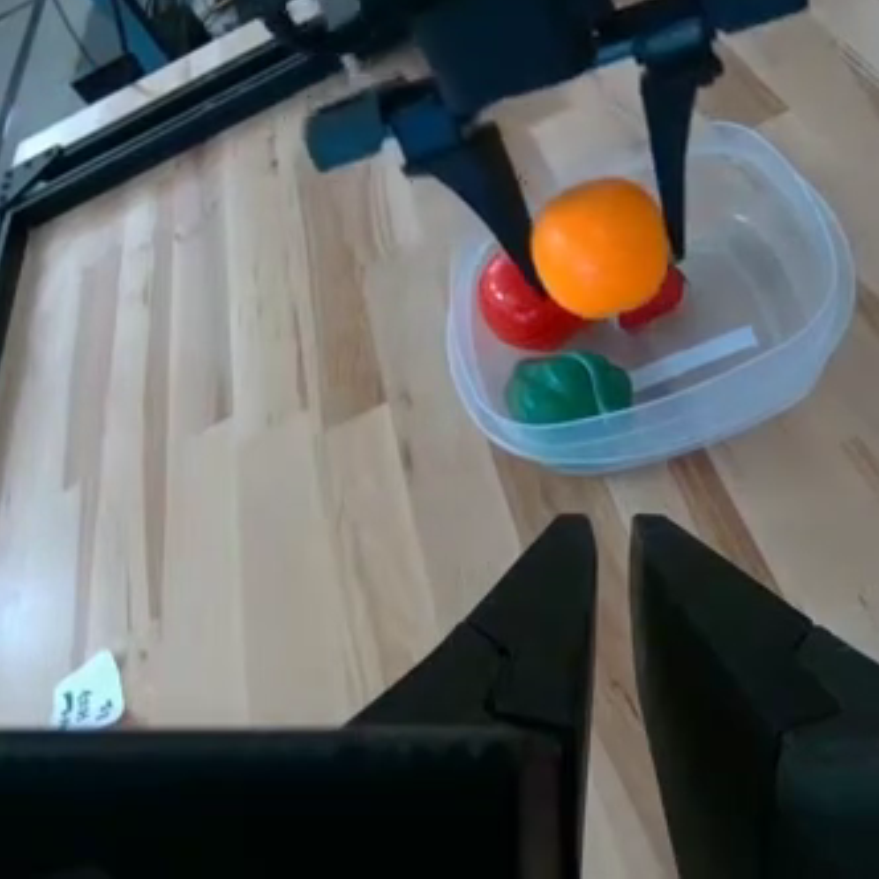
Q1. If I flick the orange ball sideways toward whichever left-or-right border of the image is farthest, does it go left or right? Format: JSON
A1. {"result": "left"}

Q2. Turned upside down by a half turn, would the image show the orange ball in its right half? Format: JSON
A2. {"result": "no"}

